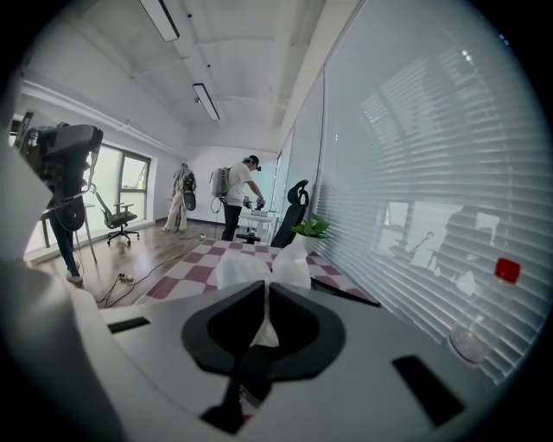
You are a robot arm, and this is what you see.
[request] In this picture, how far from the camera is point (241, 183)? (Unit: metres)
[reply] 1.80 metres
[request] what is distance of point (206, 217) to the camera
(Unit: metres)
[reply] 4.07 metres
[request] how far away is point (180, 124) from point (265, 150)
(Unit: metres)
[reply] 2.82 metres
